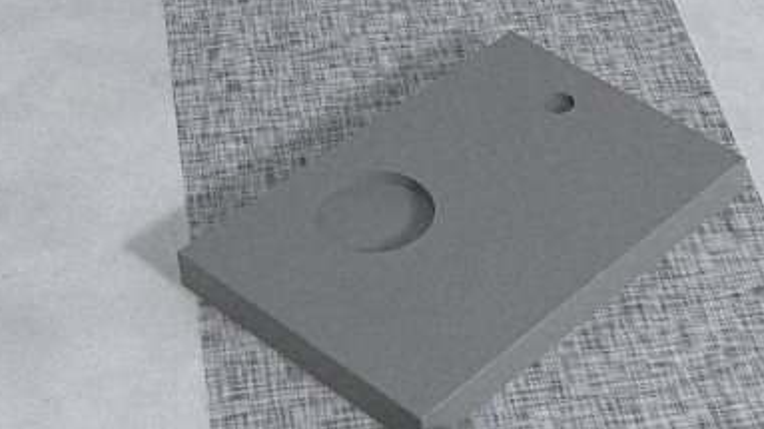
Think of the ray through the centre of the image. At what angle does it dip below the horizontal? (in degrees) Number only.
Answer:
42
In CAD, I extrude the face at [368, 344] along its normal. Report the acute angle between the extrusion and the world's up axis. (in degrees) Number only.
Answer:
0
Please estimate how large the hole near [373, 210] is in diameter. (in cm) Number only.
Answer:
4
